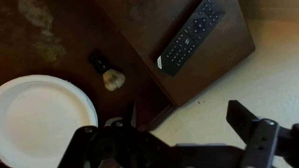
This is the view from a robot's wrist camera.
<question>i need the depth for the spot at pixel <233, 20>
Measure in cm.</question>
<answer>37 cm</answer>
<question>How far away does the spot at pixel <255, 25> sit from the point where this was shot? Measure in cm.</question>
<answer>52 cm</answer>
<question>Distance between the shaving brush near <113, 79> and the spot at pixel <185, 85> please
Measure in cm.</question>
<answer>18 cm</answer>
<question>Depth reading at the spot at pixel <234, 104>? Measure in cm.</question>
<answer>15 cm</answer>
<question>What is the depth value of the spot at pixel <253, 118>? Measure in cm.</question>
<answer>13 cm</answer>
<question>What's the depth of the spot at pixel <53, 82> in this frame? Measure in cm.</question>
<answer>42 cm</answer>
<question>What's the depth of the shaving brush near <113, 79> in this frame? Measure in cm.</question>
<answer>44 cm</answer>
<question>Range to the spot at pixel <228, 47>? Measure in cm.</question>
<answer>39 cm</answer>
